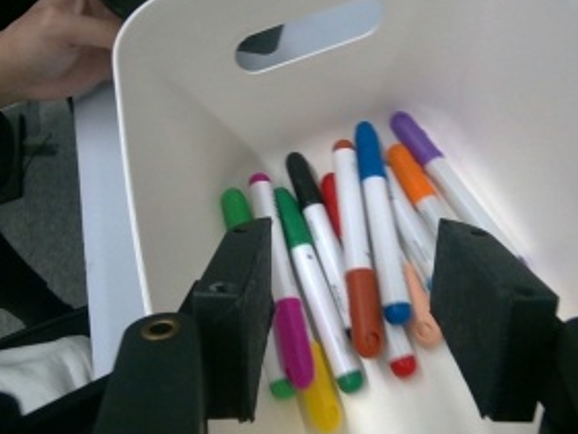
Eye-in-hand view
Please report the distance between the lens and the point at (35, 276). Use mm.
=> 528 millimeters
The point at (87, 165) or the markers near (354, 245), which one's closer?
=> The markers near (354, 245)
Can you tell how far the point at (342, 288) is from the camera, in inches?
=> 10.0 inches
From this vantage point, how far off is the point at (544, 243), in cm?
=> 24.6 centimeters
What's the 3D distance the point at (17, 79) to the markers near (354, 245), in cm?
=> 27.1 centimeters
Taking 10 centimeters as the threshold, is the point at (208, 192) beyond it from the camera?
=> Yes
